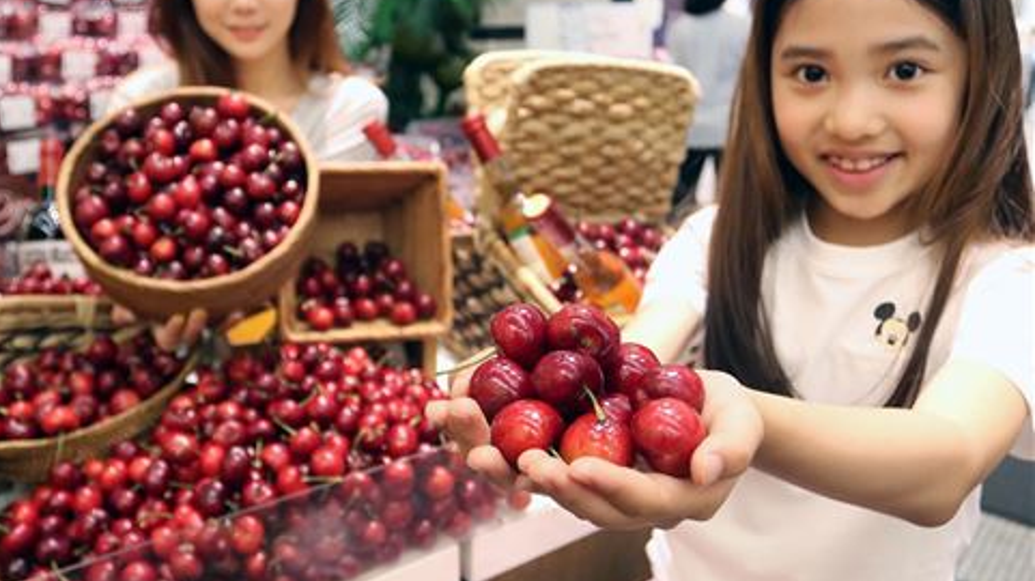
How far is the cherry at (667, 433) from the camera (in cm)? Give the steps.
Edge pixels: (668, 397), (668, 476)
Actual size ≈ 5.1 cm
Size in the image = 476 - 397 = 79 px
Focal length ≈ 950 px
Depth = focal length × actual size / size in the image = 950 × 5.1 / 79 = 61.3 cm
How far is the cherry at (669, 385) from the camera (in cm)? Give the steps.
Edge pixels: (642, 382), (704, 395)
Actual size ≈ 4.4 cm
Size in the image = √((704 - 642)² + (395 - 382)²) = 63 px
Depth = focal length × actual size / size in the image = 950 × 4.4 / 63 = 66.3 cm
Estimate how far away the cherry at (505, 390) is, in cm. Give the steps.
Edge pixels: (472, 399), (525, 369)
Actual size ≈ 4.4 cm
Size in the image = √((525 - 472)² + (399 - 369)²) = 61 px
Depth = focal length × actual size / size in the image = 950 × 4.4 / 61 = 68.5 cm
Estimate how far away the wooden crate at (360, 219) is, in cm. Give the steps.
Edge pixels: (364, 163), (364, 341)
Actual size ≈ 30.8 cm
Size in the image = 341 - 163 = 178 px
Depth = focal length × actual size / size in the image = 950 × 30.8 / 178 = 164.4 cm
